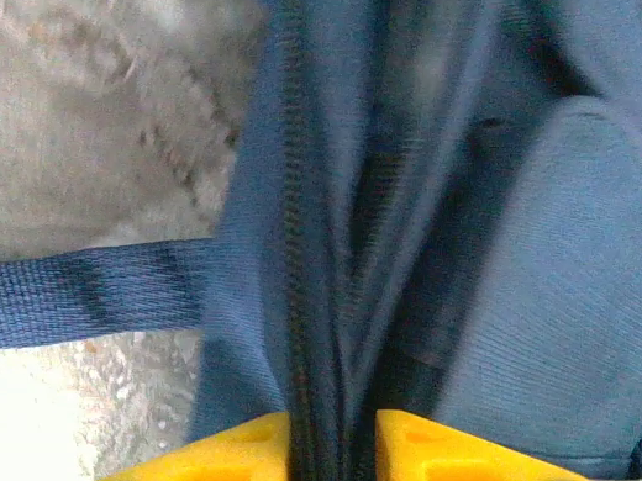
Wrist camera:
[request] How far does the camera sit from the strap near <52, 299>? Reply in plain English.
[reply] The depth is 11.6 cm.
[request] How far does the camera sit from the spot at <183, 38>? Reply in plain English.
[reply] The depth is 13.0 cm.
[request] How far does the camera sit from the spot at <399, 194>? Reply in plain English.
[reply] The depth is 10.8 cm.
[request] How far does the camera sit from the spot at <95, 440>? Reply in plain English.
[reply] The depth is 13.4 cm.
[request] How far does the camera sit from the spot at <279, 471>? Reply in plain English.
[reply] The depth is 6.8 cm.
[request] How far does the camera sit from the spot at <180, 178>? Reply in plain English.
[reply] The depth is 13.7 cm.
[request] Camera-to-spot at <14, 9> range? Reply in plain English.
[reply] Estimated at 10.5 cm.
